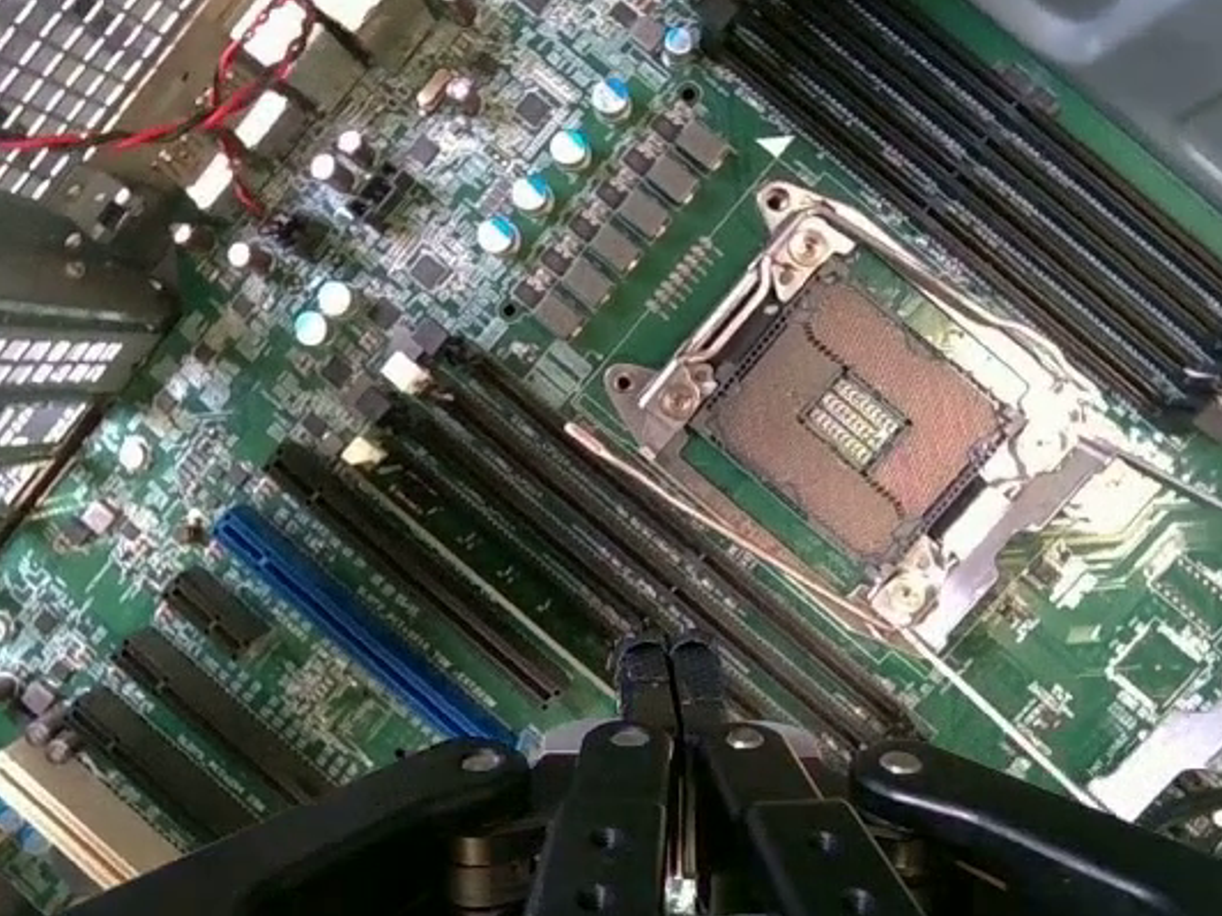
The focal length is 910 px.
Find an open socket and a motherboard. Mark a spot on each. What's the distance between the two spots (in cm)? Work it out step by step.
Open socket: pixel (843, 413), depth: about 21.2 cm
Motherboard: pixel (555, 261), depth: about 21.6 cm
Offset across the image: about 7.7 cm
Depth offset = 21.6 - 21.2 = 0.4 cm
Total distance = sqrt(offset across the image^2 + depth offset^2) = sqrt(7.7^2 + 0.4^2) = 7.7 cm
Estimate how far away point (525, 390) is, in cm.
21.3
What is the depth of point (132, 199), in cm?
19.8
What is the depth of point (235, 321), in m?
0.223
